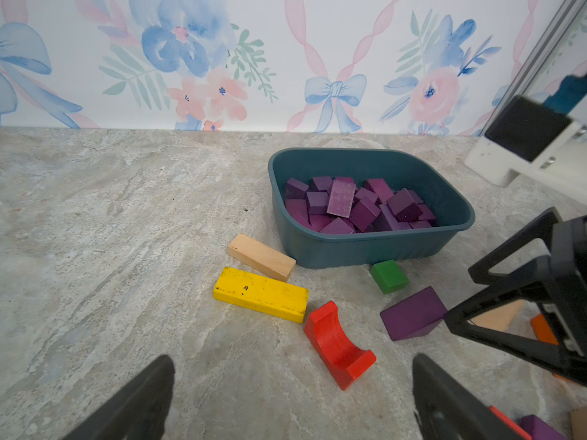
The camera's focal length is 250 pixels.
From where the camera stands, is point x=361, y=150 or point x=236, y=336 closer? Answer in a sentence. Point x=361, y=150 and point x=236, y=336 differ in depth, and the closer of them is point x=236, y=336.
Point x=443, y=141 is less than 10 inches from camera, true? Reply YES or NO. NO
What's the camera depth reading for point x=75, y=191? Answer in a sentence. From the look of it, point x=75, y=191 is 12.5 inches from the camera.
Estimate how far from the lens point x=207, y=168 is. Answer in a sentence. The distance between the lens and point x=207, y=168 is 15.4 inches.
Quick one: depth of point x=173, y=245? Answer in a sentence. From the viewpoint of this photo, point x=173, y=245 is 11.0 inches away.
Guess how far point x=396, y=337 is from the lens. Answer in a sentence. The camera depth at point x=396, y=337 is 9.3 inches.
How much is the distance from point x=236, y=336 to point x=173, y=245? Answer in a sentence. Point x=173, y=245 lies at a distance from point x=236, y=336 of about 5.0 inches.
